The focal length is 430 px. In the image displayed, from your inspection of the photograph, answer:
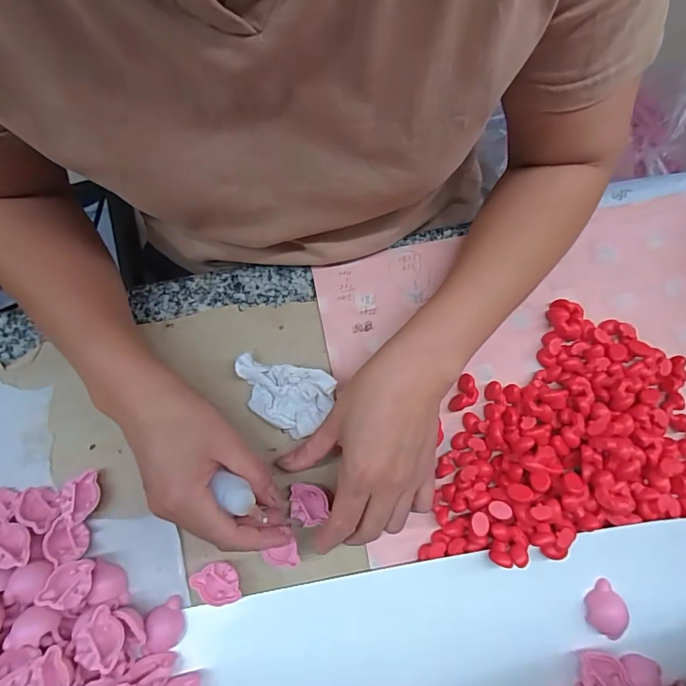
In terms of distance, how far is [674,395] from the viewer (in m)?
0.346

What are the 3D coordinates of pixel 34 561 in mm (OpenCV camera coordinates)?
(-222, 157, 308)

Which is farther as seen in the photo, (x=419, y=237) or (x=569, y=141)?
(x=419, y=237)

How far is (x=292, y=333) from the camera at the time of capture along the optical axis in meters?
0.363

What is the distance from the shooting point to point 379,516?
28.7cm

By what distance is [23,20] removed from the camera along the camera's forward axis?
189 mm

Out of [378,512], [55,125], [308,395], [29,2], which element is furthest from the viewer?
[308,395]

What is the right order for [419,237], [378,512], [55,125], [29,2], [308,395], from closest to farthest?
[29,2] < [55,125] < [378,512] < [308,395] < [419,237]

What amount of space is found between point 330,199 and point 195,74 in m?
0.107

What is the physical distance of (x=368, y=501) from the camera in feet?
0.917

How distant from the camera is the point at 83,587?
30.4cm

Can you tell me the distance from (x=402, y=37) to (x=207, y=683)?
0.419 m

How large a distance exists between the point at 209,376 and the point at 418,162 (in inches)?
8.90

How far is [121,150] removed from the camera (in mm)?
244

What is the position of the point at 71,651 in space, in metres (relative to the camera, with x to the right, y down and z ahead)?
(-0.179, 0.204, 0.283)

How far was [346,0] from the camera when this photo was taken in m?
0.191

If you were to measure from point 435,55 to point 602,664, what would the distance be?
0.397 meters

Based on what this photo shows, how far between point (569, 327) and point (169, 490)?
321mm

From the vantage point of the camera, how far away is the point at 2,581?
0.303m

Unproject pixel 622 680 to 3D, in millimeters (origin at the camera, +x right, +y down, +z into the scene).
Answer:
(190, 229, 291)

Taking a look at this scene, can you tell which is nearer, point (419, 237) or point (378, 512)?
point (378, 512)

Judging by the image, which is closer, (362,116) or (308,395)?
(362,116)

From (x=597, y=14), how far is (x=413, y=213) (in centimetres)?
15.8
